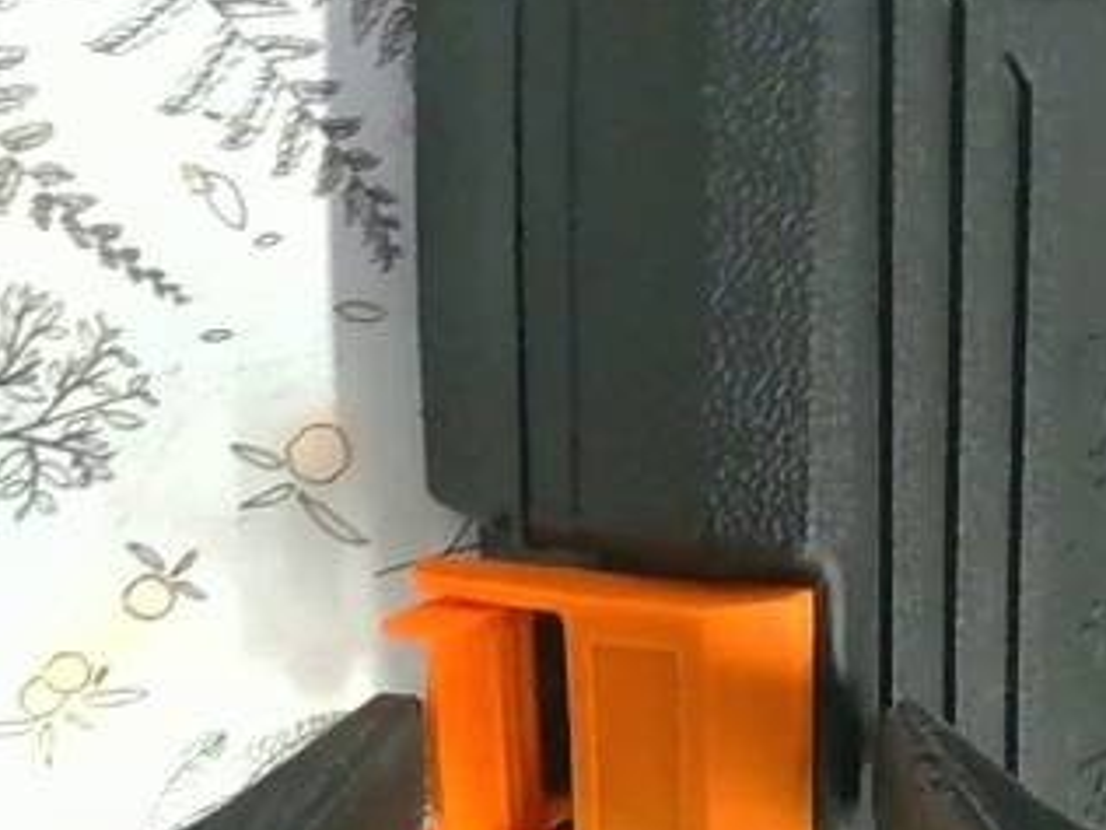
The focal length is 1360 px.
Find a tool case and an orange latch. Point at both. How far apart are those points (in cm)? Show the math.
Tool case: at (897, 57), depth ≈ 13.2 cm
Orange latch: at (680, 828), depth ≈ 13.7 cm
Offset in the image plane ≈ 7.9 cm
Depth offset = 13.7 - 13.2 = 0.5 cm
Straight-line distance = sqrt(offset in the image plane^2 + depth offset^2) = sqrt(7.9^2 + 0.5^2) = 7.9 cm
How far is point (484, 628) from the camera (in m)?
0.148
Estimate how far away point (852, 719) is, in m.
0.143
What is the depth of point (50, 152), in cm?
14.8
